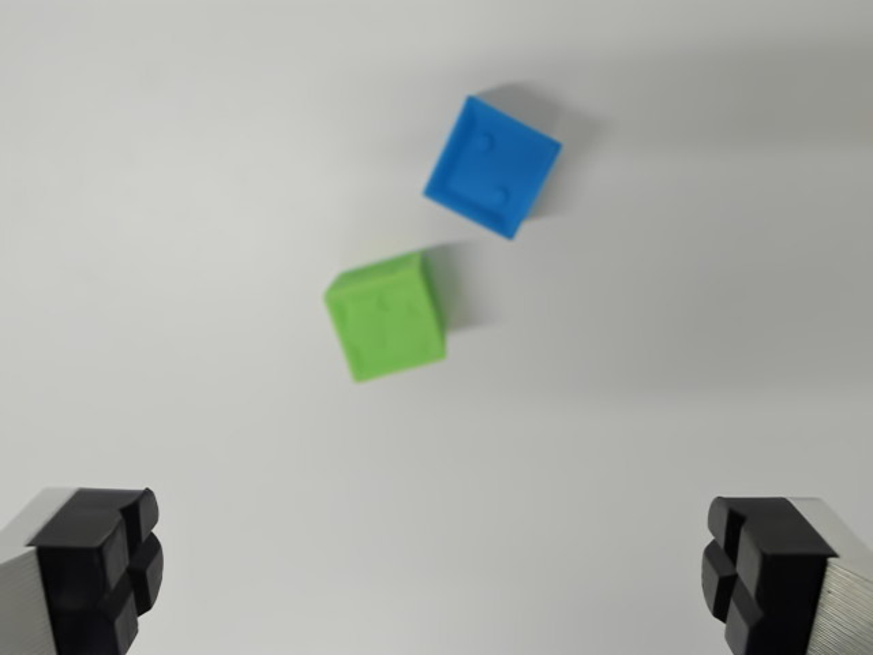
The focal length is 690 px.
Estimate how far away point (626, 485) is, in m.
0.46
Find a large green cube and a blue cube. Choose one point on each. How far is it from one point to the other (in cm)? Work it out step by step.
Large green cube: at (383, 307), depth ≈ 37.5 cm
Blue cube: at (493, 169), depth ≈ 35.6 cm
Gap in the image plane ≈ 9.1 cm
Depth gap = 37.5 - 35.6 = 1.9 cm
Straight-line distance = √(gap in the image plane² + depth gap²) = √(9.1² + 1.9²) = 9.3 cm
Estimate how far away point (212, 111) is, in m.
0.40
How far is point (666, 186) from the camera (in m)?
0.40
